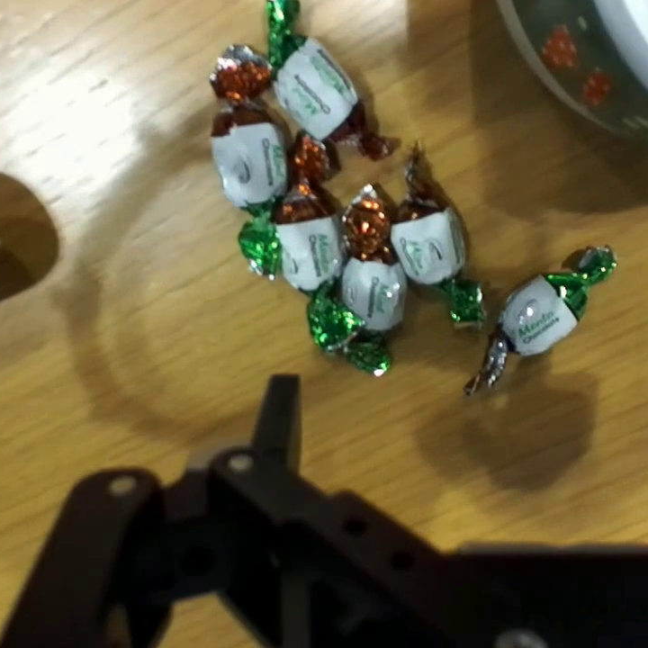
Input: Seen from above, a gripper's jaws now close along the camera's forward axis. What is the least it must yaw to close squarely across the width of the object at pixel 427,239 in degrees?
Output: 62
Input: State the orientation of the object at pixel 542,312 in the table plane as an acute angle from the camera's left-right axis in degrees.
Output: 47
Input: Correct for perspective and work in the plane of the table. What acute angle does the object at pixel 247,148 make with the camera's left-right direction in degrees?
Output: 80
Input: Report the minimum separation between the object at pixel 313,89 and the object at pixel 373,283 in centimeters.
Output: 2
